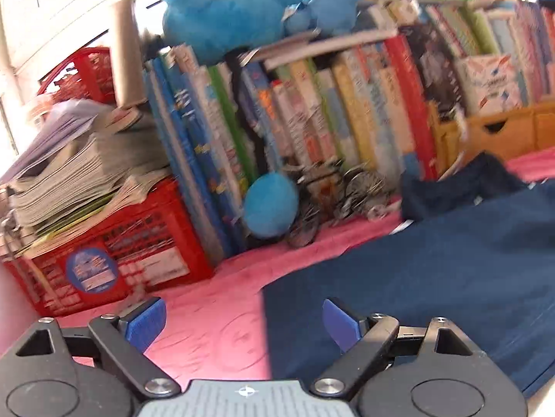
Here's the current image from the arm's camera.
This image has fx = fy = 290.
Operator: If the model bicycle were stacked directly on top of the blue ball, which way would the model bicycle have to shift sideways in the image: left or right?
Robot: left
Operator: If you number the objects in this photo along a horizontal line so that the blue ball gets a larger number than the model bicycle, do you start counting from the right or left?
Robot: right
